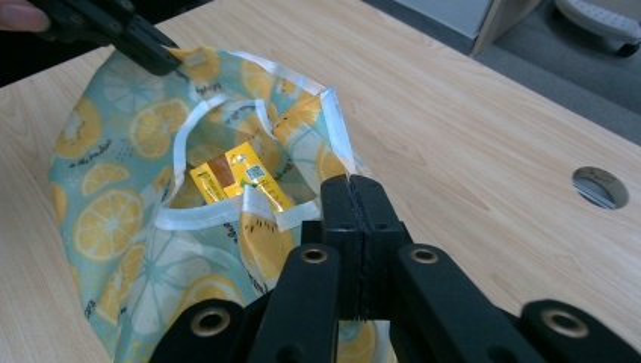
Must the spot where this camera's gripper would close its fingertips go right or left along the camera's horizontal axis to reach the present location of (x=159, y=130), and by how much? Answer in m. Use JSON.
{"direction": "left", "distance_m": 0.119}

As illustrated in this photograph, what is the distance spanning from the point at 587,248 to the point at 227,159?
306mm

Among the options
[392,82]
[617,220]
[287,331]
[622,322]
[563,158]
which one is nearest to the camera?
[287,331]

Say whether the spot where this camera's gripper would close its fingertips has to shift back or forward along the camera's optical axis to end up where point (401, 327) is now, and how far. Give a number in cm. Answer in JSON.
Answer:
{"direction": "back", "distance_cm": 4.2}

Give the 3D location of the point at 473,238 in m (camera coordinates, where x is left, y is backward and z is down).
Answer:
(-0.134, -0.285, 0.050)

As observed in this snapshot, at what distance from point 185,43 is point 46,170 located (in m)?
0.23

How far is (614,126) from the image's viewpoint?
1.16 meters

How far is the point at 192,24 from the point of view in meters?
0.46

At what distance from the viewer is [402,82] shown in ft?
1.30

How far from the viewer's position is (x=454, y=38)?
1.37m

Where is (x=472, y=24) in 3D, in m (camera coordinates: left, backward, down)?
(-0.609, -1.305, -0.624)

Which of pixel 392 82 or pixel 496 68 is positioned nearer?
pixel 392 82

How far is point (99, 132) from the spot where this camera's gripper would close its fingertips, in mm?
202

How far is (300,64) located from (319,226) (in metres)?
0.36

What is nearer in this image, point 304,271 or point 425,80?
point 304,271

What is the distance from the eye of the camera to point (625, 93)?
1250 mm

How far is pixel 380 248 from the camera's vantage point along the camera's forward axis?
0.08 meters

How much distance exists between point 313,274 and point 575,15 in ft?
6.21

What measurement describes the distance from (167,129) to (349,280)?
19.2 centimetres

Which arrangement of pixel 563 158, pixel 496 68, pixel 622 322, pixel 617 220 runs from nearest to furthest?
pixel 622 322 → pixel 617 220 → pixel 563 158 → pixel 496 68

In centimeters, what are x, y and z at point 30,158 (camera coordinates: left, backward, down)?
(29.2, -32.9, -2.3)

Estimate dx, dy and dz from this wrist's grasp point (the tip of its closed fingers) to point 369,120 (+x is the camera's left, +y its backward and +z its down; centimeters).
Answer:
(-4.6, -24.9, -7.3)

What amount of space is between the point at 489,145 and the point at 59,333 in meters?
0.41

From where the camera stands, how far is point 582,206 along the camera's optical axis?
30.3 cm

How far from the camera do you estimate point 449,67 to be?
0.41 m

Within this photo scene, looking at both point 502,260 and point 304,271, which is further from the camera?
point 502,260

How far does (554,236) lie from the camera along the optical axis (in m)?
0.29
